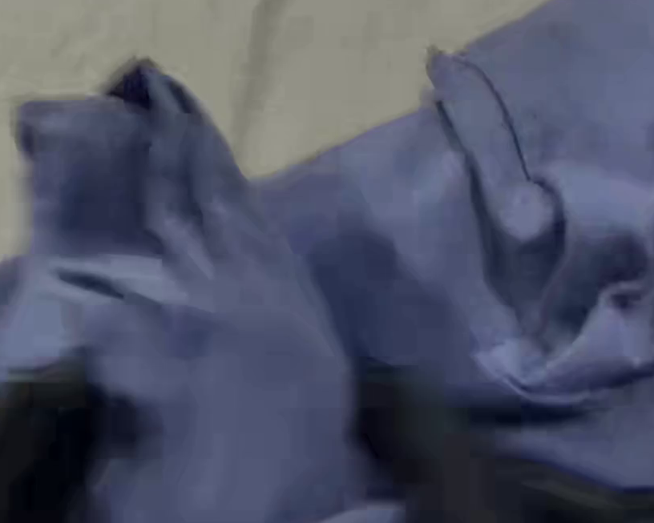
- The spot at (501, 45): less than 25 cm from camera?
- Yes
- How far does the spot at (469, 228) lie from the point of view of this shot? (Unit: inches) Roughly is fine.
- Approximately 5 in
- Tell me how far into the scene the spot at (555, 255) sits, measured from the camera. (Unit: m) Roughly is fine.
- Approximately 0.12 m
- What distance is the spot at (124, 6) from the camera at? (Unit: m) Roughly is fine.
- Approximately 0.23 m
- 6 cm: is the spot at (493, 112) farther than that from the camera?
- Yes
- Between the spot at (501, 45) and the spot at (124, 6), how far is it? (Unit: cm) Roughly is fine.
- Approximately 23 cm
